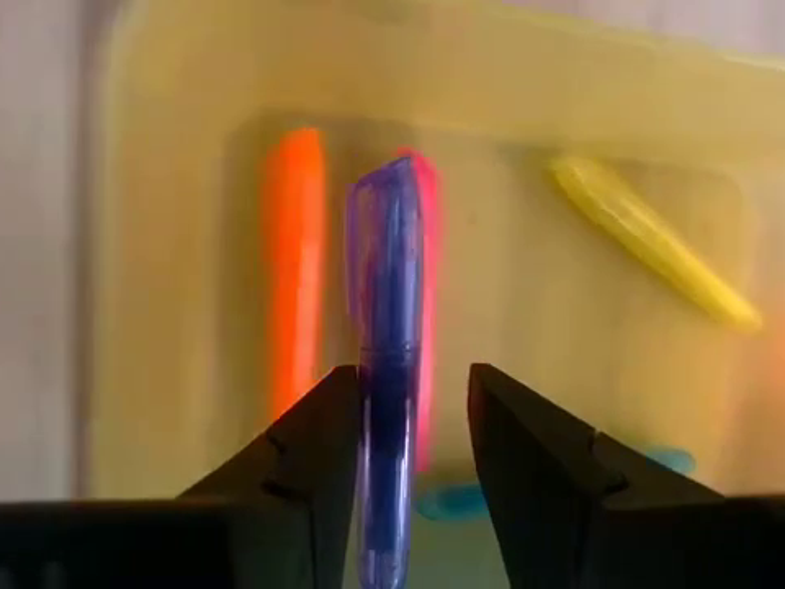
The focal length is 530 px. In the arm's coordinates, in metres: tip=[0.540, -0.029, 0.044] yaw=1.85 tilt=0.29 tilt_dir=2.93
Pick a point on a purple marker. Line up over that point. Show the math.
Purple marker: pixel (386, 278)
Going straight down, the gripper lands at: (410, 387)
Gap right in the image: about -0.004 m
Gap up in the image: about 0.022 m
Image right, in the arm's axes = (cos(yaw), sin(yaw)) = (cos(1.85), sin(1.85)) = (-0.276, 0.961)
Image up, in the arm's axes = (-sin(yaw), cos(yaw)) = (-0.961, -0.276)
Move = gap right * image right + gap up * image up = -0.004 * (-0.276, 0.961) + 0.022 * (-0.961, -0.276) = (-0.020, -0.010) m
Goal = tip + move = (0.540, -0.029) + (-0.020, -0.010) = (0.520, -0.039) m
Distance to move = sqrt((-0.020)^2 + (-0.010)^2) = 0.022 m
Already lined up (within 0.02 m)? 0.022 >= 0.02, so no
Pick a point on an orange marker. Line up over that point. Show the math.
Orange marker: pixel (296, 246)
Going straight down, the gripper lands at: (410, 387)
Gap right in the image: about -0.022 m
Gap up in the image: about 0.029 m
Image right, in the arm's axes = (cos(yaw), sin(yaw)) = (cos(1.85), sin(1.85)) = (-0.276, 0.961)
Image up, in the arm's axes = (-sin(yaw), cos(yaw)) = (-0.961, -0.276)
Move = gap right * image right + gap up * image up = -0.022 * (-0.276, 0.961) + 0.029 * (-0.961, -0.276) = (-0.022, -0.029) m
Goal = tip + move = (0.540, -0.029) + (-0.022, -0.029) = (0.518, -0.058) m
Distance to move = sqrt((-0.022)^2 + (-0.029)^2) = 0.036 m
Already lined up (within 0.02 m)? 0.036 >= 0.02, so no
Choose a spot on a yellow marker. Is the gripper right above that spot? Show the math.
Yellow marker: pixel (653, 246)
Going straight down, the gripper lands at: (410, 387)
Gap right in the image: about 0.082 m
Gap up in the image: about 0.029 m
Image right, in the arm's axes = (cos(yaw), sin(yaw)) = (cos(1.85), sin(1.85)) = (-0.276, 0.961)
Image up, in the arm's axes = (-sin(yaw), cos(yaw)) = (-0.961, -0.276)
Move = gap right * image right + gap up * image up = 0.082 * (-0.276, 0.961) + 0.029 * (-0.961, -0.276) = (-0.051, 0.071) m
Goal = tip + move = (0.540, -0.029) + (-0.051, 0.071) = (0.489, 0.042) m
Distance to move = sqrt((-0.051)^2 + 0.071^2) = 0.087 m
Lined up (within 0.02 m)? 0.087 >= 0.02, so no
